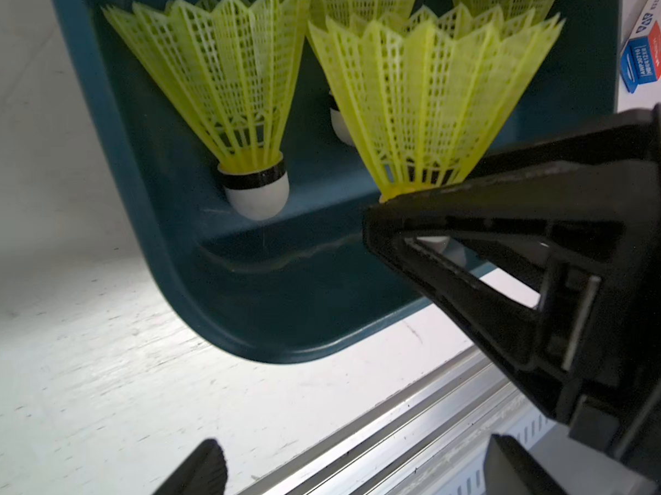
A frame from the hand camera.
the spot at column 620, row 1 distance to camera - 17.9 cm.
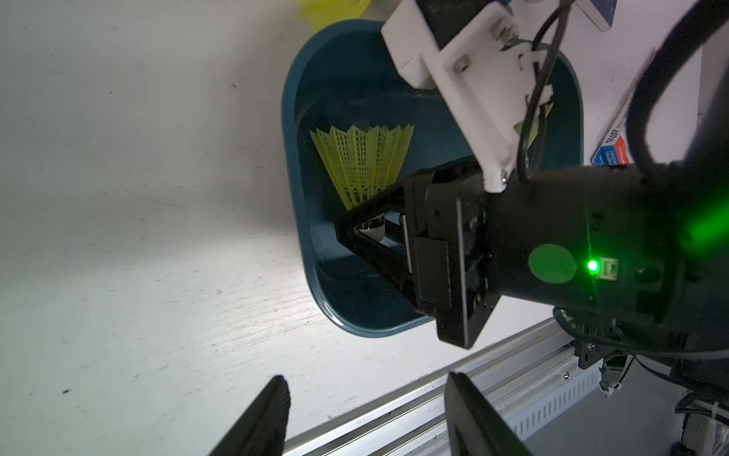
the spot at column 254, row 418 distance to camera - 7.4 cm.
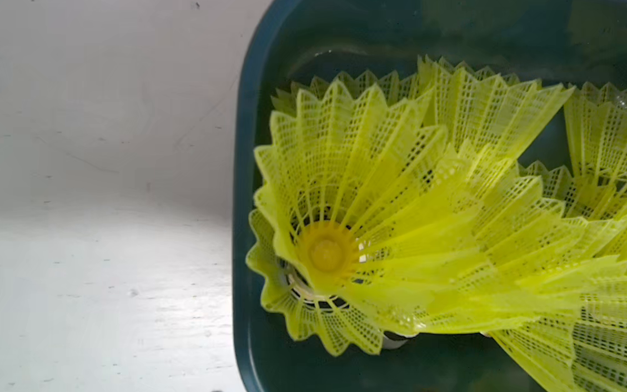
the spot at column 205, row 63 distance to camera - 16.6 cm.
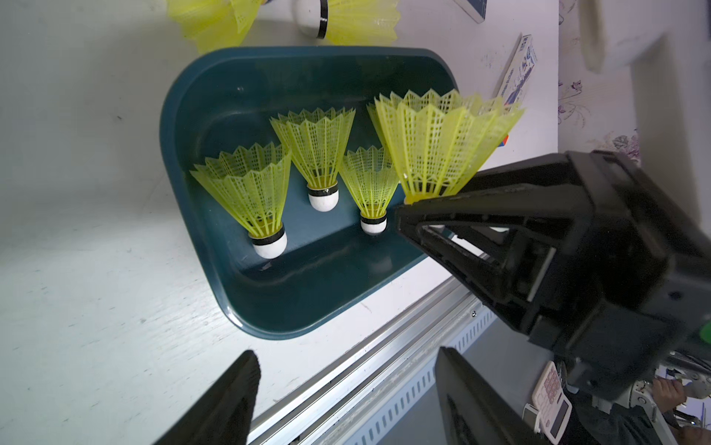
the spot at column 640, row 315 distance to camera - 8.3 cm.
